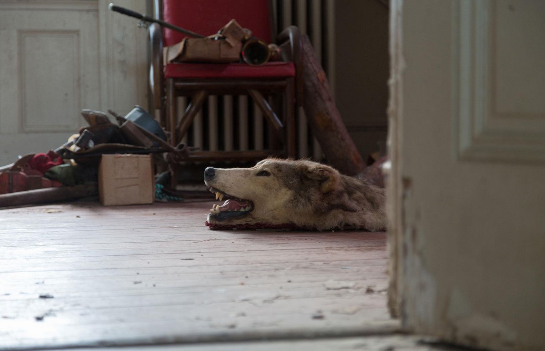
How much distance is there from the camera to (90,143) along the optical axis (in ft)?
11.6

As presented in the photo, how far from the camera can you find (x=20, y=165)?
356 cm

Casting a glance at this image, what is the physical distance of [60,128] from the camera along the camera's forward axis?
4.88 m

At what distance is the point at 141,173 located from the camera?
11.1ft

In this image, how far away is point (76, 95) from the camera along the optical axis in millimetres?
4902

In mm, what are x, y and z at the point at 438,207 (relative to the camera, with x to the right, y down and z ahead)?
(287, 55, 896)

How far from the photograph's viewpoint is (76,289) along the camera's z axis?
50.8 inches

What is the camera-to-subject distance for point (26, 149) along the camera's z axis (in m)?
4.84

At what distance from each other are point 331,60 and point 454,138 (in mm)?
4140

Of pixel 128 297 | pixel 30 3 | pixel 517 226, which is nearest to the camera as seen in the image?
pixel 517 226

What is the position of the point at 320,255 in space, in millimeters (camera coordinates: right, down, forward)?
(159, 263, 1706)

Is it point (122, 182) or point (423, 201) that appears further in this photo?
point (122, 182)

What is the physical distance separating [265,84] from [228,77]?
0.93 ft

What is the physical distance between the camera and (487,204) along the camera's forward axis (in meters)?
0.88

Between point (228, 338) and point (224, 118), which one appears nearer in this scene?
point (228, 338)

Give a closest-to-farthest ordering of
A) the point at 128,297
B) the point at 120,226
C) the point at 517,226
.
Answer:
the point at 517,226
the point at 128,297
the point at 120,226

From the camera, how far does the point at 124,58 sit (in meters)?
4.86

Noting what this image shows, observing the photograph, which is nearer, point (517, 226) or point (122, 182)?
point (517, 226)

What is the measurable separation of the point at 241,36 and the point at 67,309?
276cm

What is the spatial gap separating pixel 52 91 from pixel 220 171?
10.9 feet

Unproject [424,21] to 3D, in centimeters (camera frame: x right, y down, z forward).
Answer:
(26, -26, 89)

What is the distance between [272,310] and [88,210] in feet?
7.50

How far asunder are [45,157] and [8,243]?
1855 mm
